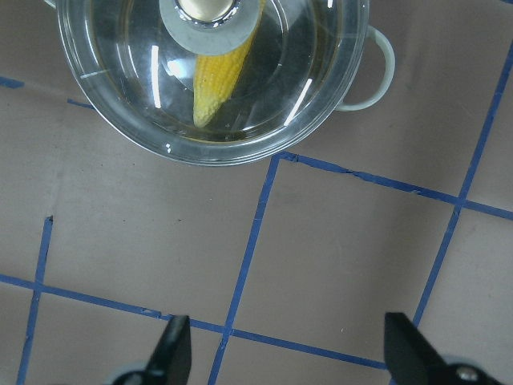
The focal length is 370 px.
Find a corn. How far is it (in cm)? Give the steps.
Position in the image: (216, 72)
Edges: (195, 67), (236, 83)
Apparent span = sqrt((236 - 195)^2 + (83 - 67)^2) = 44 px
Actual span ≈ 4.0 cm
Depth = focal length * actual span / apparent span = 370 * 4.0 / 44 = 33.6 cm
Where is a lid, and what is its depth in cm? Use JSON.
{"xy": [237, 106], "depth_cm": 39.6}
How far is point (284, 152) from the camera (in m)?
0.445
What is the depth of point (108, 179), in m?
0.446
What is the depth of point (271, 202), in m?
0.455
